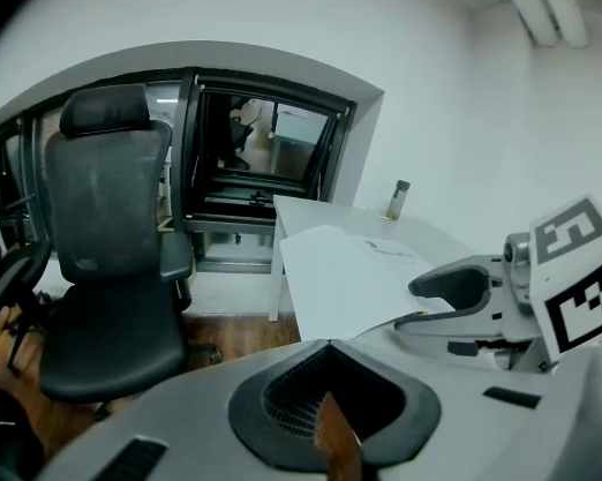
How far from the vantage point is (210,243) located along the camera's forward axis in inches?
55.89

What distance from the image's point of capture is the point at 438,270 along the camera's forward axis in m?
0.160

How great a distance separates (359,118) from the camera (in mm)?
863

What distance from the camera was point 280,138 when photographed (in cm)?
149.5

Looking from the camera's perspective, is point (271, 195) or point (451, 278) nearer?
point (451, 278)

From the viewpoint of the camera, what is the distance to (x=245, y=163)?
1.541m

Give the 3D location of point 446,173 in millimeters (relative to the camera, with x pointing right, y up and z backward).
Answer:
(918, 463, -870)

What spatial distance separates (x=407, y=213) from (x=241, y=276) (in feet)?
4.031

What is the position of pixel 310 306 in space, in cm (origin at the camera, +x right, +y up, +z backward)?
(1.0, -7.7, -19.6)

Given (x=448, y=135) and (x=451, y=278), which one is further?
(x=448, y=135)

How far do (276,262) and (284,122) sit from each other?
1.285 m

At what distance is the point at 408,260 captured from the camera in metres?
0.333

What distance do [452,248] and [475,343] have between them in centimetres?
69.3

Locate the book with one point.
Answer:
(337, 272)

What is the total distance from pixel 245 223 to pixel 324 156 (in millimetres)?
676

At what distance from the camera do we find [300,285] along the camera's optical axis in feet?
0.758

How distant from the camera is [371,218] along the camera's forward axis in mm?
704

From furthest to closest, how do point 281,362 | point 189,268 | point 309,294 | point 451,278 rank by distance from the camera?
point 189,268 > point 309,294 > point 451,278 > point 281,362
